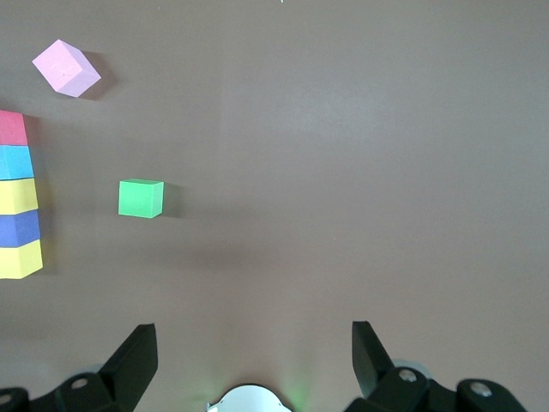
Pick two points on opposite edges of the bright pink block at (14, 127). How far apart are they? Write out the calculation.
True size: about 6.0 cm
Opposite edges: (14, 112), (14, 145)
Size in the image = 145 - 112 = 33 px
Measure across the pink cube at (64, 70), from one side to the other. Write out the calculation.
True size: about 7.6 cm
Opposite edges: (50, 83), (83, 55)
Size in the image = sqrt((83 - 50)^2 + (83 - 55)^2) = 43 px
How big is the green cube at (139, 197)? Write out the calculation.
True size: about 7.5 cm
Opposite edges: (119, 196), (162, 199)
Size in the image = sqrt((162 - 119)^2 + (199 - 196)^2) = 43 px
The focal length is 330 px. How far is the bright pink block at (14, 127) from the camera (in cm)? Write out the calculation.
Depth = focal length * true size / size in the image = 330 * 6.0 / 33 = 60.0 cm
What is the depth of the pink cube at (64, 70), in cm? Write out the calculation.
Depth = focal length * true size / size in the image = 330 * 7.6 / 43 = 58.3 cm
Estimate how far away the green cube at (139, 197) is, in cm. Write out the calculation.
Depth = focal length * true size / size in the image = 330 * 7.5 / 43 = 57.6 cm
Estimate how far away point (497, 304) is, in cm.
69.6
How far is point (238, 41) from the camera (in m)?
0.602
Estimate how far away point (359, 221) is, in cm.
66.2
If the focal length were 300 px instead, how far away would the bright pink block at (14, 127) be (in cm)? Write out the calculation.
Depth = focal length * true size / size in the image = 300 * 6.0 / 33 = 54.5 cm
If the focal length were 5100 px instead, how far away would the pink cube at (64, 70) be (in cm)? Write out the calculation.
Depth = focal length * true size / size in the image = 5100 * 7.6 / 43 = 901.4 cm
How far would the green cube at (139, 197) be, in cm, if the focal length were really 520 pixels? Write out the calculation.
Depth = focal length * true size / size in the image = 520 * 7.5 / 43 = 90.7 cm
